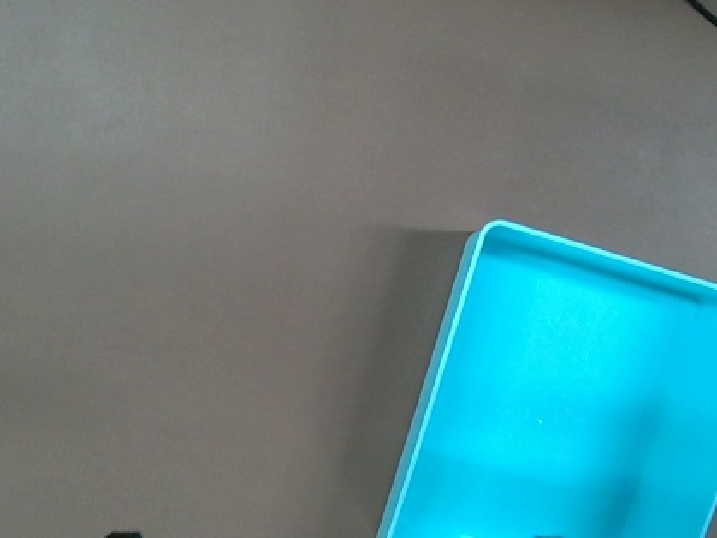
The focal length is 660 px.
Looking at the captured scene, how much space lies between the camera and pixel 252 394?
23.06 inches

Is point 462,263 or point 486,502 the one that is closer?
point 462,263

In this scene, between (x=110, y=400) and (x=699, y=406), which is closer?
(x=699, y=406)

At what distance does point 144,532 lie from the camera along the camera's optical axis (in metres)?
0.597

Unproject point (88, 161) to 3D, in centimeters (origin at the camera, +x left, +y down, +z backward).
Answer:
(22.6, -8.9, -56.8)

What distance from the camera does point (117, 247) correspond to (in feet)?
1.885

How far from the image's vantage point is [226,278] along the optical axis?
1.893ft

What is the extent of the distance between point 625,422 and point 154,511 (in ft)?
1.431

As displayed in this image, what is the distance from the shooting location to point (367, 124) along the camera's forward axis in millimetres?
566

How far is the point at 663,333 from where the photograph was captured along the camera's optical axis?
1.904ft

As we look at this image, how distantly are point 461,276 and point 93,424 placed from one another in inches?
13.70

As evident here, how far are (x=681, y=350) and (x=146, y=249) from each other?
1.577 feet

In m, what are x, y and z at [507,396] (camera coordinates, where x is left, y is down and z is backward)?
(-0.134, 0.115, -0.585)

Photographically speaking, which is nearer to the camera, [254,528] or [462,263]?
[462,263]

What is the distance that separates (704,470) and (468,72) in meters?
0.377

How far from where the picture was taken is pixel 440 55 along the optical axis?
0.561m

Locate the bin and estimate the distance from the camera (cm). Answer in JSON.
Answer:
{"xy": [574, 437], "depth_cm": 58.8}

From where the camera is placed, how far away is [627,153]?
56.8 centimetres
